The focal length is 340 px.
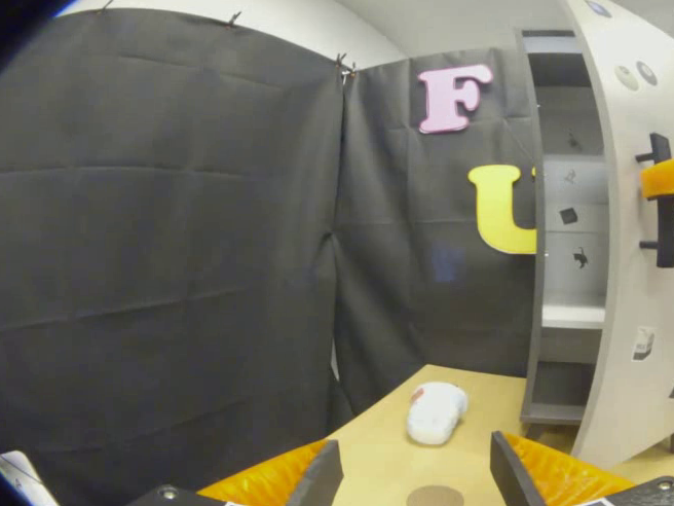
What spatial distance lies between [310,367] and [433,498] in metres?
0.730

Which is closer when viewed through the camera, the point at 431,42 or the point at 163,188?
the point at 163,188

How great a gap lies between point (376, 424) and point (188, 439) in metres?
0.597

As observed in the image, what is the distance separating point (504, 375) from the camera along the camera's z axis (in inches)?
34.17

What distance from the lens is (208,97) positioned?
89.7 cm

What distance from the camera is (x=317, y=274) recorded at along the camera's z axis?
3.766 ft

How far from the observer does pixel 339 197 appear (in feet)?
3.927

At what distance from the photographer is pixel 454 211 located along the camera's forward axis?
960 mm

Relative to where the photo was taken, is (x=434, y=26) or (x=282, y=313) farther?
(x=434, y=26)

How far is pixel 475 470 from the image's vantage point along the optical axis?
18.45 inches

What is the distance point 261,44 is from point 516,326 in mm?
1456

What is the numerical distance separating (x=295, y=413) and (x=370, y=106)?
4.339ft

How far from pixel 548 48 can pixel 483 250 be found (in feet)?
2.191

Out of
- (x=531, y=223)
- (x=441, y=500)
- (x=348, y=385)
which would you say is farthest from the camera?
(x=348, y=385)

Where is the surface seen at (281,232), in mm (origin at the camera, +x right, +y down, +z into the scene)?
(-186, -75, 1068)

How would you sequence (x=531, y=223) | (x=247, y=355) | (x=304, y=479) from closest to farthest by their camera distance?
(x=304, y=479) < (x=531, y=223) < (x=247, y=355)

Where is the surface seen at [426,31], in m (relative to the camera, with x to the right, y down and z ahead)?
(0.515, -1.883, 1.849)

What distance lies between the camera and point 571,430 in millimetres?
506

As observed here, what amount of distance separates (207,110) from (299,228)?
557 millimetres

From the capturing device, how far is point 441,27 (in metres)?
1.762

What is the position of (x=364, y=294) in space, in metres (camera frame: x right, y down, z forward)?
(0.093, 0.164, 1.133)

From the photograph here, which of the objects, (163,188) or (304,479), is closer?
(304,479)

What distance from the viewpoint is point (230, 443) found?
0.872 metres
